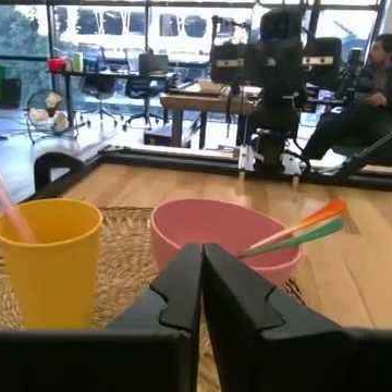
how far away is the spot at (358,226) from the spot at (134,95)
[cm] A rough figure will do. about 413 cm
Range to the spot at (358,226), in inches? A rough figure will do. about 22 in
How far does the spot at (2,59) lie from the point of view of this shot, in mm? about 4654 mm
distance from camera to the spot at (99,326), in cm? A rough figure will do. about 32 cm
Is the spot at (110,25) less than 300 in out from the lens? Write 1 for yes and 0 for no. 1
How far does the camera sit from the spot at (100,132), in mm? about 4452 mm
